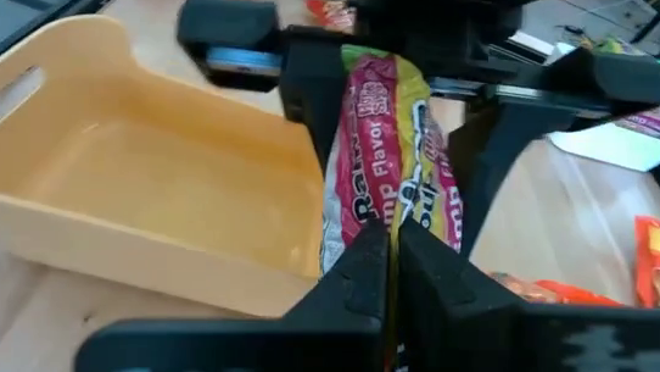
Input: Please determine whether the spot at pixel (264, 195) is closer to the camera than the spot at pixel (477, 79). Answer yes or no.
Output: No.
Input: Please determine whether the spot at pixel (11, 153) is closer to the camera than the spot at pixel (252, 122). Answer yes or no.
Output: Yes.
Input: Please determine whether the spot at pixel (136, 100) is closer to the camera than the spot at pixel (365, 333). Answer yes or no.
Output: No.
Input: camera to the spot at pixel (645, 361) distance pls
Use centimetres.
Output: About 3.6 cm.
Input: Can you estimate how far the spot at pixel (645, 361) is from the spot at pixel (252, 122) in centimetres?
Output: About 27.3 cm.
